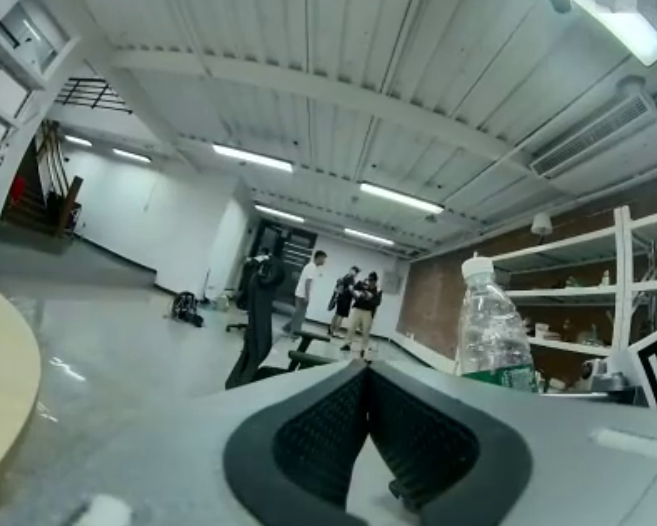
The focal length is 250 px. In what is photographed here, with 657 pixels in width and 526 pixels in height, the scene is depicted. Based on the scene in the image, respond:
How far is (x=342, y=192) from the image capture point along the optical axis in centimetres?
457.4

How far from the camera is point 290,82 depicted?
203.5 cm

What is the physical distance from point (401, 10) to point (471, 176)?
7.332 ft

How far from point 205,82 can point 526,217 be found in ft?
15.05

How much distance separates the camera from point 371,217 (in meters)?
5.42

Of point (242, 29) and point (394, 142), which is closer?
point (242, 29)

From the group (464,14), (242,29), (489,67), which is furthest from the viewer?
(242,29)

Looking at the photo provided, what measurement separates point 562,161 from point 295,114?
9.523 ft

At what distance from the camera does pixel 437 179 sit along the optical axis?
3205 millimetres

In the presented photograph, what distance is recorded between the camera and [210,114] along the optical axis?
3.17m

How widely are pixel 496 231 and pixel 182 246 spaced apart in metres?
5.71

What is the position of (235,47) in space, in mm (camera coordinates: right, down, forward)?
(-949, -2018, 1893)

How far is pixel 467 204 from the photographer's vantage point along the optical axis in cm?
359.8

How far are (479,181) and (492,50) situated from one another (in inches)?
75.07

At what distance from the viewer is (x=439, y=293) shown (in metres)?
5.04

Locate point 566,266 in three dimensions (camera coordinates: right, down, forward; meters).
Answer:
(2.586, 0.089, 2.078)

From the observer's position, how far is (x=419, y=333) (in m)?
5.32

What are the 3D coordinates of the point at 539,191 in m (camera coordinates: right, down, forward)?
(2.703, -0.896, 2.514)

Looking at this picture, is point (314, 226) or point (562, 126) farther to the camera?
point (314, 226)

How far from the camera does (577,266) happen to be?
191.2 centimetres

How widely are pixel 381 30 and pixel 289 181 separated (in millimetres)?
3528

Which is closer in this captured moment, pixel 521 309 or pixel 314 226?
pixel 521 309

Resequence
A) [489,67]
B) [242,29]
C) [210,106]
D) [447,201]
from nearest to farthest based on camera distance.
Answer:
[489,67]
[242,29]
[210,106]
[447,201]
